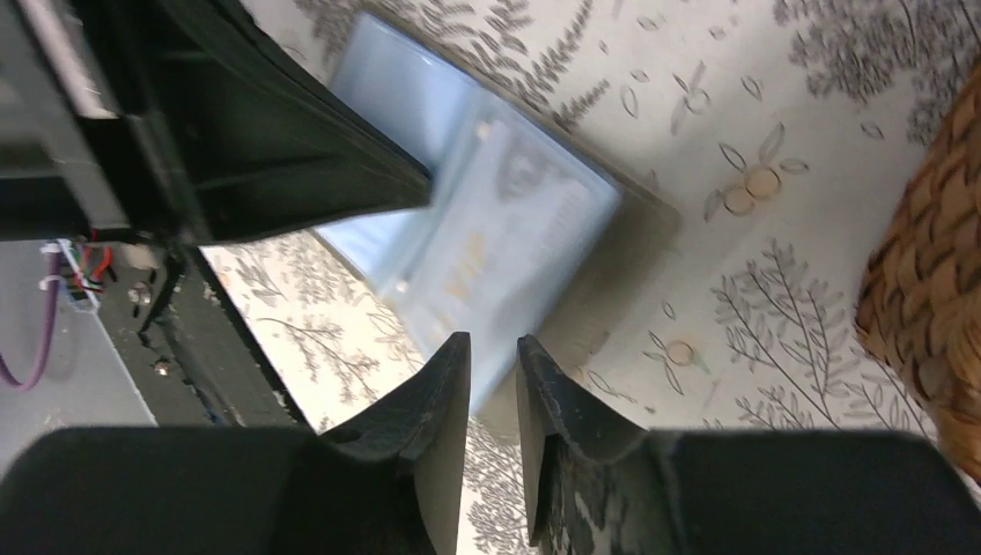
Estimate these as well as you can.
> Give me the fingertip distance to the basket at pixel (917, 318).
99 millimetres.
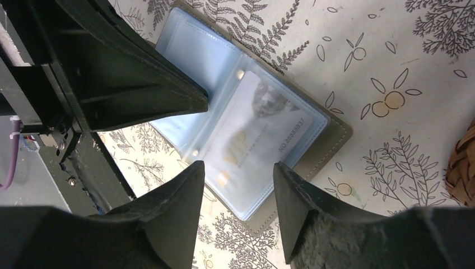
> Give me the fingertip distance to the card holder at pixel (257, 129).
31 millimetres.
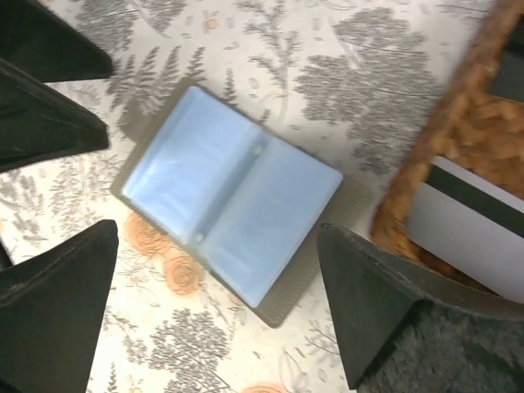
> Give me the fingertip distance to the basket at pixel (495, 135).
197 millimetres.
